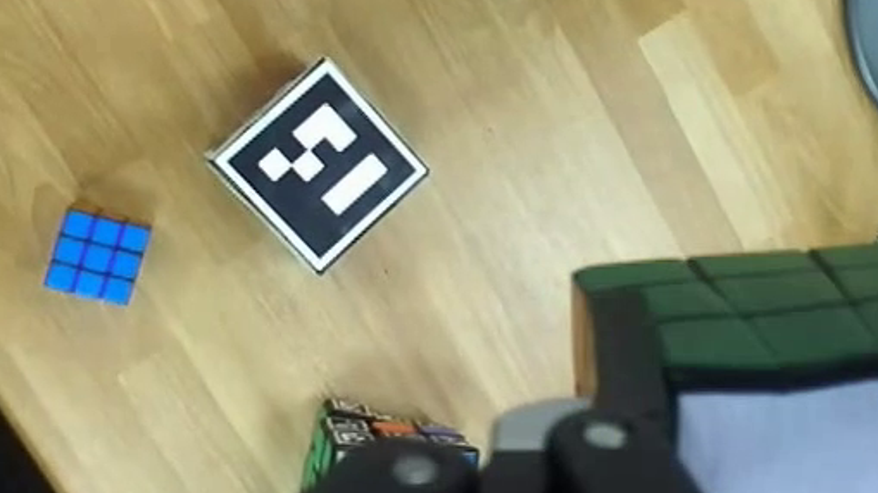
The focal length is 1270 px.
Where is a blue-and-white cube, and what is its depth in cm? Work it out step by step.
Position in the image: (99, 252)
Edges: (86, 297), (108, 216)
Apparent span = sqrt((108 - 86)^2 + (297 - 216)^2) = 84 px
True span ≈ 3.0 cm
Depth = focal length * true span / apparent span = 1270 * 3.0 / 84 = 45.4 cm
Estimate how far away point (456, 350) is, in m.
0.525
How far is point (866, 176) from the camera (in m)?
0.575
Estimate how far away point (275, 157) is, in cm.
44.2
